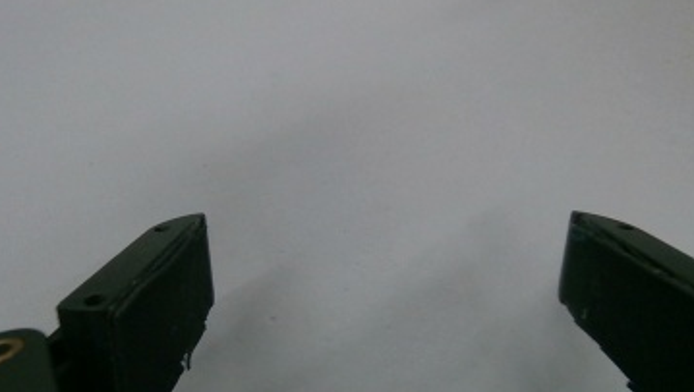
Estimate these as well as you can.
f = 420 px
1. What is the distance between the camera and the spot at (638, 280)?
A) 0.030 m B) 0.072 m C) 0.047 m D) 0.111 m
B)
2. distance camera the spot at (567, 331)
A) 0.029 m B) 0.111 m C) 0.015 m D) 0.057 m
B)
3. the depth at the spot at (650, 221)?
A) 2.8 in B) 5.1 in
B)
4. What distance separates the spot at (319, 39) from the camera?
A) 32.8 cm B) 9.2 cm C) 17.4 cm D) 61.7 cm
C)
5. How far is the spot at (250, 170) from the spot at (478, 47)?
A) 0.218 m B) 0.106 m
B)
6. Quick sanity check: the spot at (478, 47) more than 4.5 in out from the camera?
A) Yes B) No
A)
